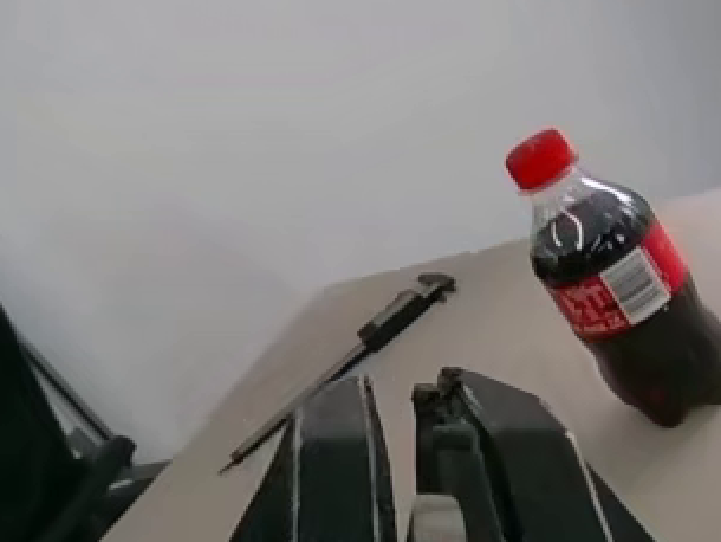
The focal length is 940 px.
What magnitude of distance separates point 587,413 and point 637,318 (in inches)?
3.72

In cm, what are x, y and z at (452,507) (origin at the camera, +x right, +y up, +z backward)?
(0.7, -1.8, -7.2)

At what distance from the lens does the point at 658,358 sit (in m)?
0.437

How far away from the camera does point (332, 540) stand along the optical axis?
6.9 centimetres

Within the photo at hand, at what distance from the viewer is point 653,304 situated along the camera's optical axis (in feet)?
1.399

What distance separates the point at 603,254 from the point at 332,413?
35.2 cm

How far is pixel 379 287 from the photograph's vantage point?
0.847m

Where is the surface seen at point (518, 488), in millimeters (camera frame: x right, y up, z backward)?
(12, -17, -73)

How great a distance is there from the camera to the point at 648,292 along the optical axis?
1.393 feet

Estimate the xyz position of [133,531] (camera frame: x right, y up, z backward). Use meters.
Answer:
(-0.187, -0.215, -0.753)

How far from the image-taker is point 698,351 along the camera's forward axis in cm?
44.1

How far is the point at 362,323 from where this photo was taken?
805 mm

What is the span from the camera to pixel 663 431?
1.501 ft

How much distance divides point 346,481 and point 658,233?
1.245 ft

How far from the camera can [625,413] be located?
1.597ft
